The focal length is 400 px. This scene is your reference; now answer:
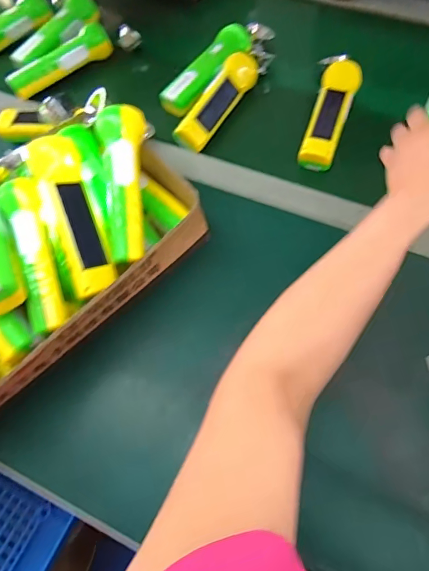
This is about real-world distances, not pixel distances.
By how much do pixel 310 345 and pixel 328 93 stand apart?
418 mm

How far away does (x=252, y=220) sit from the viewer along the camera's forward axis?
500mm

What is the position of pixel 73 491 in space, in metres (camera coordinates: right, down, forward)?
(-0.161, 0.237, 0.468)

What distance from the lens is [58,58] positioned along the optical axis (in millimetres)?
639

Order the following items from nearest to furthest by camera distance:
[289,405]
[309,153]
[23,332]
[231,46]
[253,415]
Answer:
[253,415] → [289,405] → [23,332] → [309,153] → [231,46]

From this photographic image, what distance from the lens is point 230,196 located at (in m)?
0.496

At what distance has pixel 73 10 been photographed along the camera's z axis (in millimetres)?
686

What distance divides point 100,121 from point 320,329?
0.317 metres

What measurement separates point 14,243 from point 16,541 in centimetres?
41.9

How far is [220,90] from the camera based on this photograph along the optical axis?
569 mm

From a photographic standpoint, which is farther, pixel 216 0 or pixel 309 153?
pixel 216 0

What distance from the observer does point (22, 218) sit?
0.418 metres

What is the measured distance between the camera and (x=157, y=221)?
1.568 feet

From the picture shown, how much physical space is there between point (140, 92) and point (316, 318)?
1.958ft

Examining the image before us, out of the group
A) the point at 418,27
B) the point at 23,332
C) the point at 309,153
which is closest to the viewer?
the point at 23,332

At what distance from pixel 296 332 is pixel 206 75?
460 millimetres

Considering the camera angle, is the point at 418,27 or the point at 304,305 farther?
the point at 418,27

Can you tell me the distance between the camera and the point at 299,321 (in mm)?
296

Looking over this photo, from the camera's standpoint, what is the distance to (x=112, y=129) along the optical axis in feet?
1.412

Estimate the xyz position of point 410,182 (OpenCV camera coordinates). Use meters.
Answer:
(0.170, -0.089, 0.338)

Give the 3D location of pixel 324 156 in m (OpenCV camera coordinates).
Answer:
(0.145, -0.168, 0.518)

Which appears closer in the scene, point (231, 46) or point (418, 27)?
point (231, 46)

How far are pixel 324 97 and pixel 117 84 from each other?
370mm
